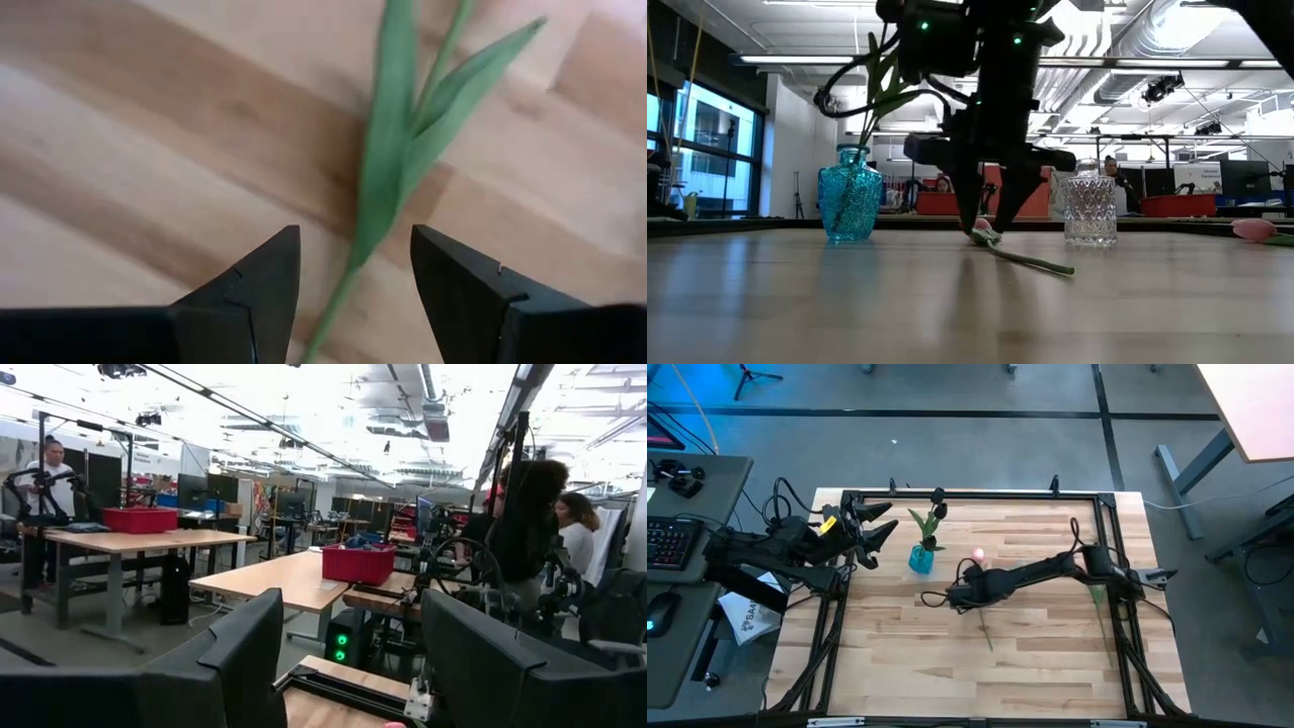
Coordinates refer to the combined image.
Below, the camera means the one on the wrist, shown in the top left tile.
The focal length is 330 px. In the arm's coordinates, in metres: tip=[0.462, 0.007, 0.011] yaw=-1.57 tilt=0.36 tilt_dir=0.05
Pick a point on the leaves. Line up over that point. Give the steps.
Leaves: at (405, 142)
Spot straight below the gripper: (359, 233)
Gap right in the picture: about 0.016 m
Gap up in the picture: about 0.033 m
Picture right, in the arm's axes = (cos(yaw), sin(yaw)) = (cos(-1.57), sin(-1.57)) = (0.001, -1.000)
Picture up, in the arm's axes = (-sin(yaw), cos(yaw)) = (1.000, 0.001)
Move = gap right * picture right + gap up * picture up = 0.016 * (0.001, -1.000) + 0.033 * (1.000, 0.001) = (0.033, -0.016) m
New position = tip + move = (0.462, 0.007) + (0.033, -0.016) = (0.495, -0.009) m
Length of the move = sqrt(0.033^2 + (-0.016)^2) = 0.037 m
Already lined up (within 0.02 m)? 0.037 >= 0.02, so no
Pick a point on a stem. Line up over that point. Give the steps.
Stem: at (338, 288)
Spot straight below the gripper: (359, 233)
Gap right in the picture: about -0.008 m
Gap up in the picture: about -0.022 m
Picture right, in the arm's axes = (cos(yaw), sin(yaw)) = (cos(-1.57), sin(-1.57)) = (0.001, -1.000)
Picture up, in the arm's axes = (-sin(yaw), cos(yaw)) = (1.000, 0.001)
Move = gap right * picture right + gap up * picture up = -0.008 * (0.001, -1.000) + (-0.022) * (1.000, 0.001) = (-0.022, 0.008) m
New position = tip + move = (0.462, 0.007) + (-0.022, 0.008) = (0.440, 0.015) m
Length of the move = sqrt((-0.022)^2 + 0.008^2) = 0.023 m
Already lined up (within 0.02 m)? 0.023 >= 0.02, so no
